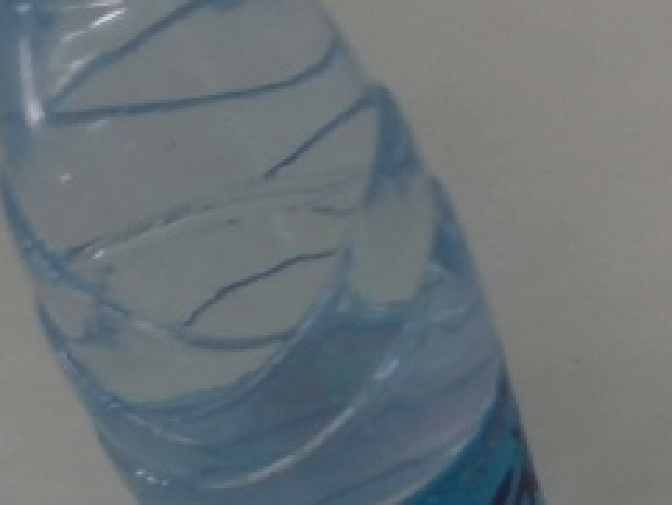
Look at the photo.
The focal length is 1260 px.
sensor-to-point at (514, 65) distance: 384 mm
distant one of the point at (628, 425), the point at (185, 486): the point at (628, 425)
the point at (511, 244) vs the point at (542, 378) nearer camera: the point at (542, 378)
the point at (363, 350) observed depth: 165 mm
